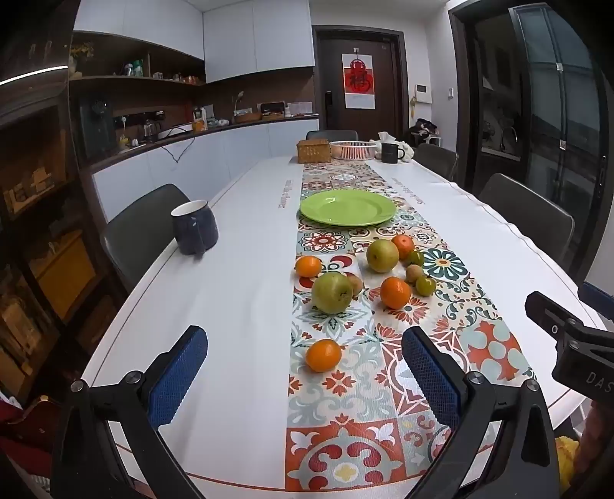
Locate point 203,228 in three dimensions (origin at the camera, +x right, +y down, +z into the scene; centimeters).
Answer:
(-19.0, -6.1, 41.4)

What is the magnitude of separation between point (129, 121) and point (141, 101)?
0.265 meters

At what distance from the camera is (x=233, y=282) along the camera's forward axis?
13.79 inches

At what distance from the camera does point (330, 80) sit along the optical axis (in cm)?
196.1

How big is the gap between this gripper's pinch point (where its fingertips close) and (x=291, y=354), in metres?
0.128

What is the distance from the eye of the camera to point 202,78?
5.427ft

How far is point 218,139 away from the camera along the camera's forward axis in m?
1.767

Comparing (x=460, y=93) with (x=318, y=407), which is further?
(x=460, y=93)

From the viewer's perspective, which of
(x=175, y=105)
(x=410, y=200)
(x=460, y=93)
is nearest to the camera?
(x=410, y=200)

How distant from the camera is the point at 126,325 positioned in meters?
0.275

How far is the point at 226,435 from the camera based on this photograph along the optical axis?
0.536 ft

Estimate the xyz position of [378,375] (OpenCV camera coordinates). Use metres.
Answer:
(0.074, 0.115, 0.208)

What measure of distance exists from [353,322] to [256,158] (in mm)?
2113

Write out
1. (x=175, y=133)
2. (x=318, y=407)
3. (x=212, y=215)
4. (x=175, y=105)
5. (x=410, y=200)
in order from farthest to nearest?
1. (x=175, y=105)
2. (x=175, y=133)
3. (x=410, y=200)
4. (x=212, y=215)
5. (x=318, y=407)

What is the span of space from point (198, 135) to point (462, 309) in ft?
5.946

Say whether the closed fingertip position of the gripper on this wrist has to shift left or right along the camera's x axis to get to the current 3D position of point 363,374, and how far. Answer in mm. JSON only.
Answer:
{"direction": "right", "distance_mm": 60}

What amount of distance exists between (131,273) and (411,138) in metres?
2.619

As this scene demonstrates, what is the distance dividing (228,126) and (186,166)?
85.8cm

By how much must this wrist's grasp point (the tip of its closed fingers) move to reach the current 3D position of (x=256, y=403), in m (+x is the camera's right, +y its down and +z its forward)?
(-0.045, 0.101, 0.062)

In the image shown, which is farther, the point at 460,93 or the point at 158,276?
the point at 460,93

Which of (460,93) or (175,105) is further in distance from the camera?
(175,105)

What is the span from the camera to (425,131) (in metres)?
1.848

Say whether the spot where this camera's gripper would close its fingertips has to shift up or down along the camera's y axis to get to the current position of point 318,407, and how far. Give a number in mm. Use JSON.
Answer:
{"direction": "down", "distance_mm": 100}

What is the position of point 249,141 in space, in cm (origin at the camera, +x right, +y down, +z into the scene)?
(-50.8, -110.8, 195.1)

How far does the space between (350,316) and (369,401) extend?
11.2 centimetres

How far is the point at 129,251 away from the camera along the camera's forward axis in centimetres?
40.5

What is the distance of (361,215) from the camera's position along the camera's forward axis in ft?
1.663
